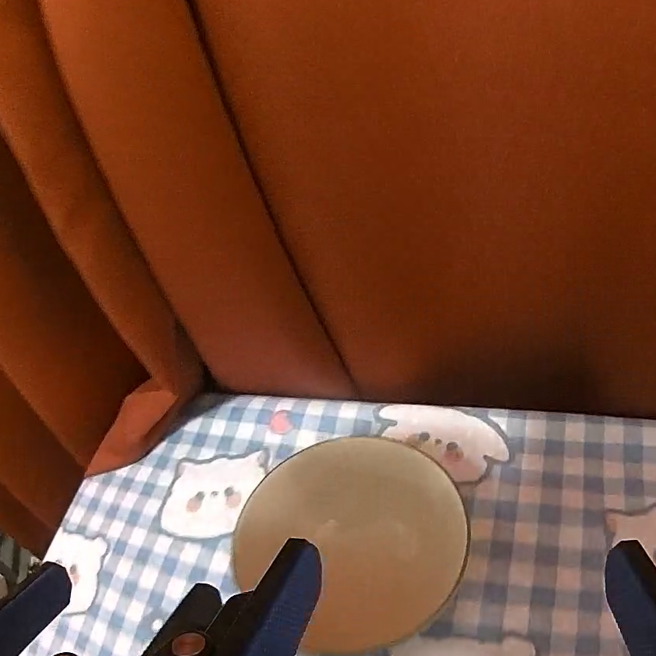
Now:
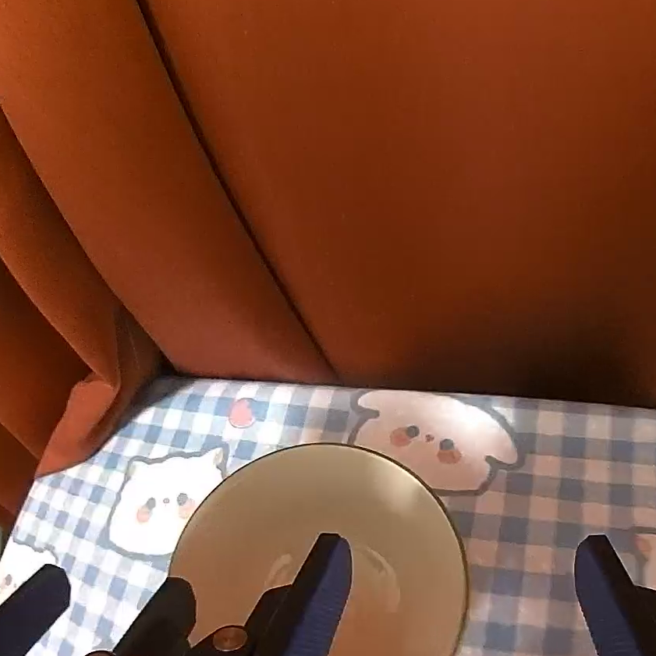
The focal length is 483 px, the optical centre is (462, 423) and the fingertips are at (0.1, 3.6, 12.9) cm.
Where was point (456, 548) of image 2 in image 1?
[463, 519]
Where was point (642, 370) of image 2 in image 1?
[610, 383]
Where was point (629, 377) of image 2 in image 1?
[599, 389]
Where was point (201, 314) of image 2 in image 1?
[251, 337]
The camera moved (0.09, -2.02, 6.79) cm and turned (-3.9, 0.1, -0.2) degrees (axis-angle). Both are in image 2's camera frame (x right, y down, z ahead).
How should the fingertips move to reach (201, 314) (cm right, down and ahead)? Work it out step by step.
Match in image 1: (251, 337)
Lens distortion: too large to triangulate
Estimated depth ≈ 25.2 cm
Right of the camera ≈ -15.6 cm
Down from the camera ≈ -6.5 cm
From the fingertips = (right, down, depth) - fingertips = (-15.6, -6.5, 25.2) - (0.1, 3.6, 12.9) = (-15.7, -10.1, 12.3) cm
Is that point where the fingertips would close? no
